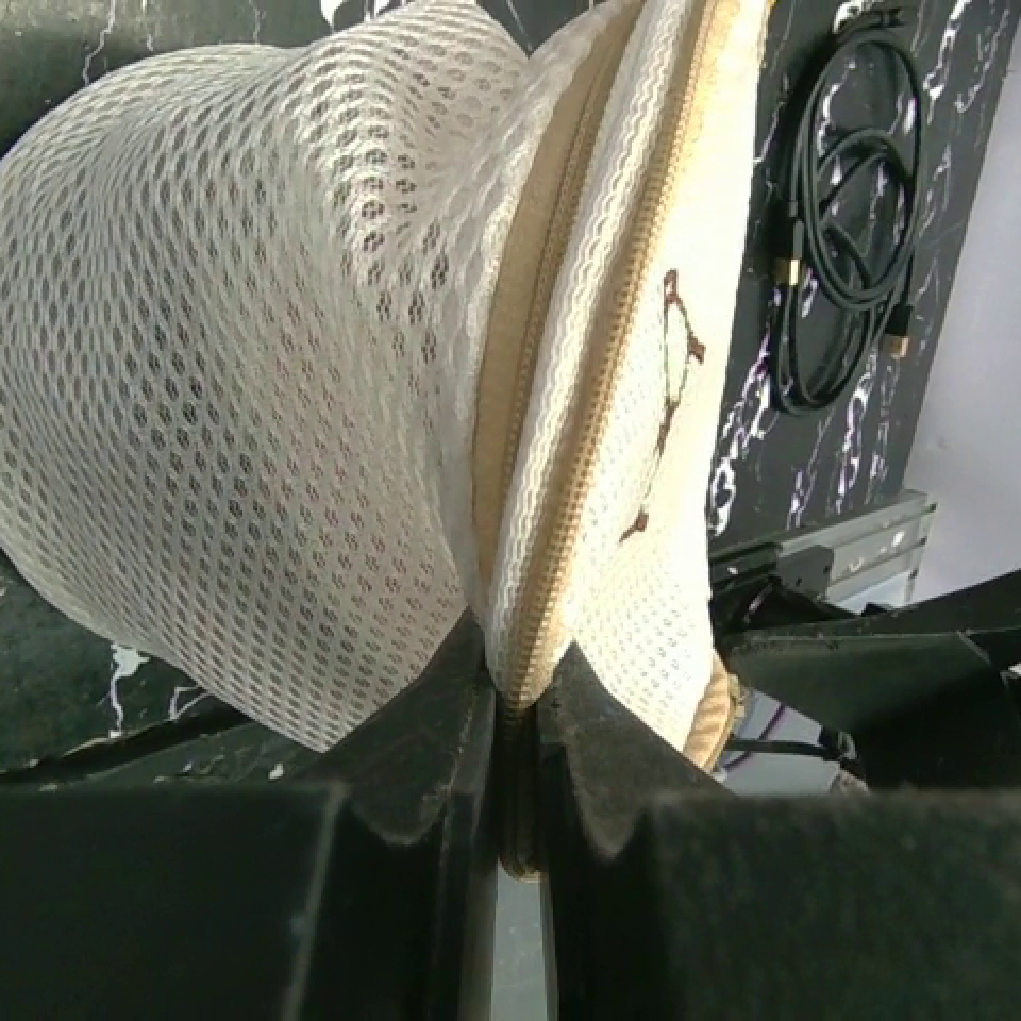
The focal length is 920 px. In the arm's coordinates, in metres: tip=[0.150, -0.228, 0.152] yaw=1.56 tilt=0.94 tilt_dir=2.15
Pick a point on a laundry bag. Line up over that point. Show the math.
Laundry bag: pixel (349, 260)
Going straight down, the gripper lands at: (111, 441)
Gap right in the picture ≈ -0.015 m, ignoring height (the point only appears right of the landing spot because of the viewpoint)
Gap up in the picture ≈ 0.058 m
Picture right, in the arm's axes = (cos(yaw), sin(yaw)) = (cos(1.56), sin(1.56)) = (0.011, 1.000)
Picture up, in the arm's axes = (-sin(yaw), cos(yaw)) = (-1.000, 0.011)
Move = gap right * picture right + gap up * picture up = -0.015 * (0.011, 1.000) + 0.058 * (-1.000, 0.011) = (-0.058, -0.014) m
New position = tip + move = (0.150, -0.228) + (-0.058, -0.014) = (0.092, -0.242) m
Length of the move = sqrt((-0.058)^2 + (-0.014)^2) = 0.060 m
Lined up already (within 0.02 m)? 0.060 >= 0.02, so no
